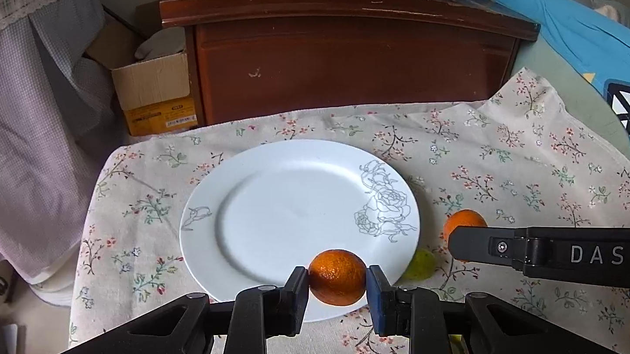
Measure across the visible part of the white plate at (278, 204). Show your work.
Physical size ≈ 21.0 cm
Edges: (179, 229), (416, 203)
Size in the image = √((416 − 179)² + (229 − 203)²) = 238 px
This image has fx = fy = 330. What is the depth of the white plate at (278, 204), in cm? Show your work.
Depth = focal length × physical size ÷ size in the image = 330 × 21.0 ÷ 238 = 29.1 cm
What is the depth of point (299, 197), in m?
0.31
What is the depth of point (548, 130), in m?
0.40
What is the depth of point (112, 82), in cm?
40.0
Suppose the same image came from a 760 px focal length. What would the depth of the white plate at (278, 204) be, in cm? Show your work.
Depth = focal length × physical size ÷ size in the image = 760 × 21.0 ÷ 238 = 67.1 cm
